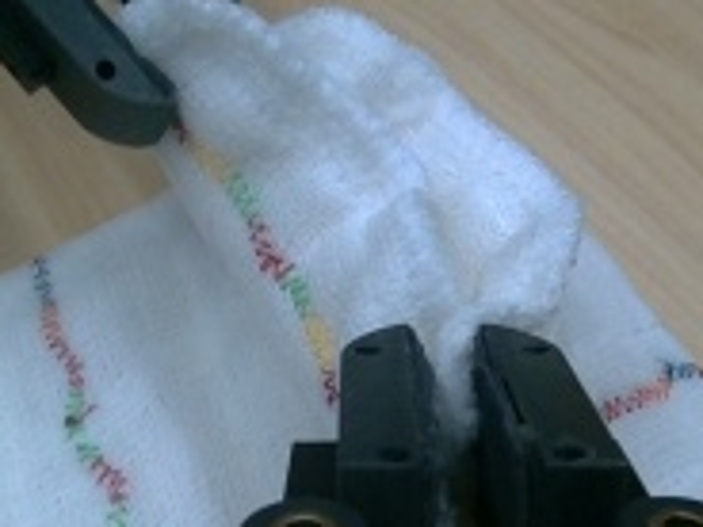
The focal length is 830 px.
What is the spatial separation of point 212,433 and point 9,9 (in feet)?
0.29

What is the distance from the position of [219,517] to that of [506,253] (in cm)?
9.0

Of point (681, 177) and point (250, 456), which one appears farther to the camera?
point (681, 177)

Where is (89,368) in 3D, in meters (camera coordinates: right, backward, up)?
(-0.058, -0.185, -0.024)

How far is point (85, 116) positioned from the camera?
0.14 metres

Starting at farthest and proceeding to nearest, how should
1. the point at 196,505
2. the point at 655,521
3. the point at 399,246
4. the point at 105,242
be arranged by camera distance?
the point at 105,242
the point at 196,505
the point at 399,246
the point at 655,521

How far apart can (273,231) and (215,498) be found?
0.07 m

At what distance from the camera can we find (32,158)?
225mm

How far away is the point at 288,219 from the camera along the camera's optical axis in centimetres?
11.6

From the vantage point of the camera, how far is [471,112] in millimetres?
132

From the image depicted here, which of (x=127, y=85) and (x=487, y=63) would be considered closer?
(x=127, y=85)

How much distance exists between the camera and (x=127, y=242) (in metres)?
0.21

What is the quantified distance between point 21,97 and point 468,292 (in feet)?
0.59

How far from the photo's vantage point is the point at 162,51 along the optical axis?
0.446 ft

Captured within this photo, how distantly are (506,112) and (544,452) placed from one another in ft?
0.59

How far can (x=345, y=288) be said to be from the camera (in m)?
0.11

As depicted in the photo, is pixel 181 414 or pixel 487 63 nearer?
pixel 181 414

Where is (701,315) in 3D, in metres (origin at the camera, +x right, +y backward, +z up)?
(0.084, -0.195, -0.012)

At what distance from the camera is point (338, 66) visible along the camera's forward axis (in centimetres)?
13.7

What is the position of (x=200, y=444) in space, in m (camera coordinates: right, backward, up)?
(-0.032, -0.174, -0.038)

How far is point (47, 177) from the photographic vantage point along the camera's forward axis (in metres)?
0.22

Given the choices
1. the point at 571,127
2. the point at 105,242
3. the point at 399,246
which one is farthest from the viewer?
the point at 571,127

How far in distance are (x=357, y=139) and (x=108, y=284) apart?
0.330 ft
